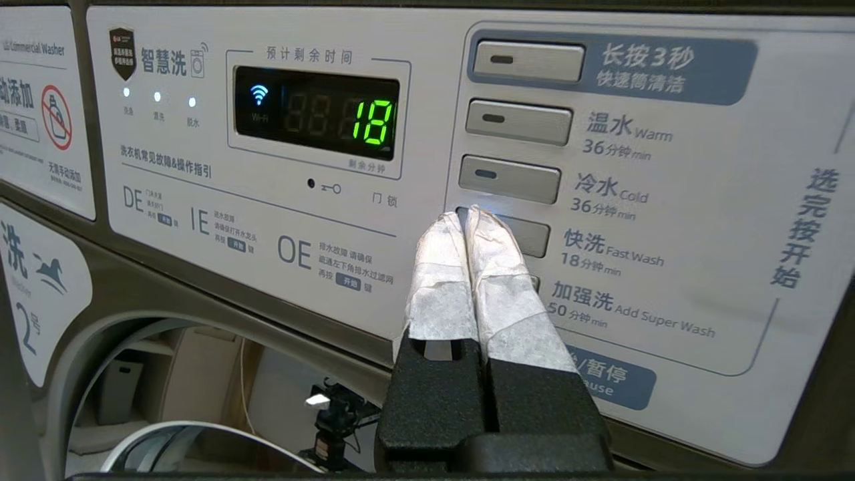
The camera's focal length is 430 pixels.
**open gripper how much for the display? Use a full sentence.**
The physical width of the display comes out to 1.1 in.

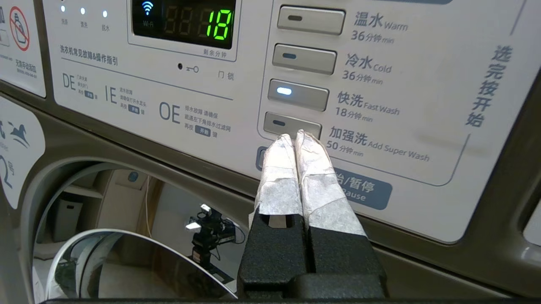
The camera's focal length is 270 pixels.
**open gripper how much for the fast-wash button at x=298, y=93? Use a full sentence.**
The physical width of the fast-wash button at x=298, y=93 comes out to 0.4 in.

